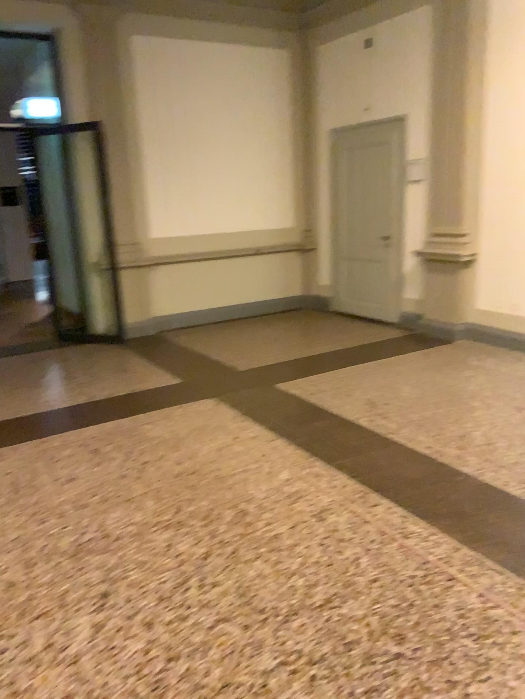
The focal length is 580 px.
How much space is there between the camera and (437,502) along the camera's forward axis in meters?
2.81

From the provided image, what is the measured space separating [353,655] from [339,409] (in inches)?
88.3

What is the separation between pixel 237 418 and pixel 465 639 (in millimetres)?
2246

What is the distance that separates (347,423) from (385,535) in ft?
4.29

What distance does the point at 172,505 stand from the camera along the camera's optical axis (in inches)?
114

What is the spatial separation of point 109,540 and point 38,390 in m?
2.41

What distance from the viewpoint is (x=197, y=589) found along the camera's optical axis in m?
2.27

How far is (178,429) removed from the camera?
152 inches

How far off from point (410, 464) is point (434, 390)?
4.26ft

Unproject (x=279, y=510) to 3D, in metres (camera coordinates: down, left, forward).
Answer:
(0.81, -0.08, 2.81)

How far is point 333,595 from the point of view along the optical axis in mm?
2203

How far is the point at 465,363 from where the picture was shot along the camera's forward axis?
4961 mm

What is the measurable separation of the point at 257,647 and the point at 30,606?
2.95 ft

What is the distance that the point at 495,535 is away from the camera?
253 cm

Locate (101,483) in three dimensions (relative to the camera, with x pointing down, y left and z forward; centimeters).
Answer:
(77, 87, 316)

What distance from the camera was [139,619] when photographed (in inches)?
83.5

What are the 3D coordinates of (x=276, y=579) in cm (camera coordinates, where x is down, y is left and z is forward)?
(94, -6, 231)

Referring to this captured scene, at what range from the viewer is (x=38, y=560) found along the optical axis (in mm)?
2498
